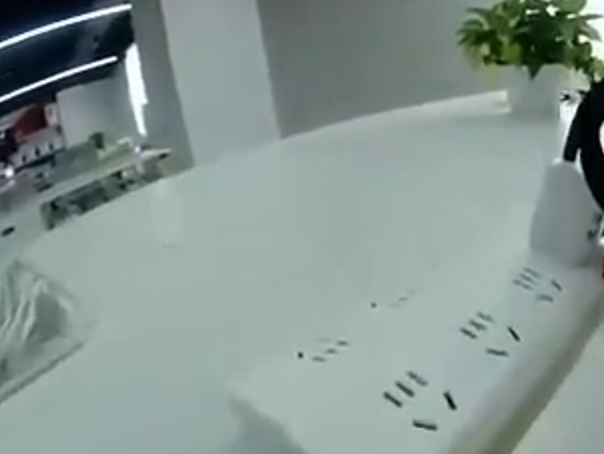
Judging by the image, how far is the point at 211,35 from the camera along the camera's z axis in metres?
2.633

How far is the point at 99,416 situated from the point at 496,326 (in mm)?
177

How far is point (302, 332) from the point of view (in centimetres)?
19.7

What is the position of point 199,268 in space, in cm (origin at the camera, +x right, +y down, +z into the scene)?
(-7.1, 2.7, 28.5)

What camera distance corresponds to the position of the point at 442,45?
7.725ft

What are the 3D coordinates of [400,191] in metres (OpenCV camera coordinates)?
(0.083, -0.031, 0.355)

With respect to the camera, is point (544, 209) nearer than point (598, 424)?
No

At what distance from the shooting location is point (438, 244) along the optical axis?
0.825ft

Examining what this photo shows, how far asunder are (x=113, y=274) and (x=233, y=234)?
0.334 feet

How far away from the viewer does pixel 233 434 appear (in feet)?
0.474

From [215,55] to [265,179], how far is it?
2546 mm

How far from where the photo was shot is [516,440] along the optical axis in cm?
11.2

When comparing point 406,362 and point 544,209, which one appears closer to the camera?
point 406,362

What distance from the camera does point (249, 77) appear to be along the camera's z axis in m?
2.855

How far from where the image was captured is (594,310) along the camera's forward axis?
0.157m

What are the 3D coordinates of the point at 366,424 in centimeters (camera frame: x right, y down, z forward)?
(1.8, 5.7, 11.2)

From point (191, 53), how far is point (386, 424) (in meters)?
2.870

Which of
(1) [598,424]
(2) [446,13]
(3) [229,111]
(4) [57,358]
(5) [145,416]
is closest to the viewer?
(1) [598,424]

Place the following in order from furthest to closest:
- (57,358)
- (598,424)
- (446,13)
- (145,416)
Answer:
(446,13) > (57,358) > (145,416) > (598,424)

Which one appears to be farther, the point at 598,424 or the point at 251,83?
the point at 251,83

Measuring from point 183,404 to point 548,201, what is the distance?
19.9 cm

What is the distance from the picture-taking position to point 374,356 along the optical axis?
13.6cm

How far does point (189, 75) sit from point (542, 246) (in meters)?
2.777
